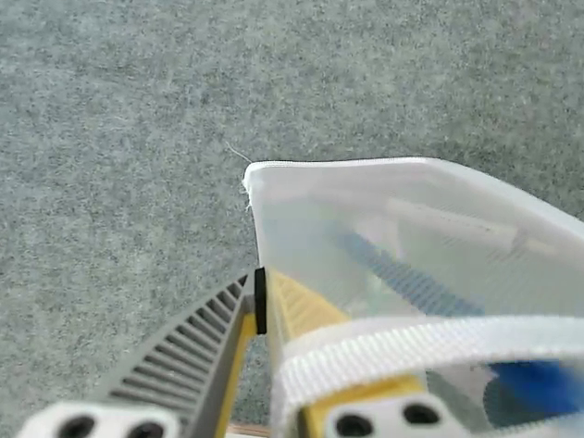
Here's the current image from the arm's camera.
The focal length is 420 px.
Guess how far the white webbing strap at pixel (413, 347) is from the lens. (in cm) 8.9 centimetres
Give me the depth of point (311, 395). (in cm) 7.8 centimetres
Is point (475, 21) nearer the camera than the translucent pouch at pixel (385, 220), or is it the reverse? the translucent pouch at pixel (385, 220)
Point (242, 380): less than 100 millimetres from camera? no
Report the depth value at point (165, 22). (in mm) 274 millimetres
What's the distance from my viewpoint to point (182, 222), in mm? 274 millimetres
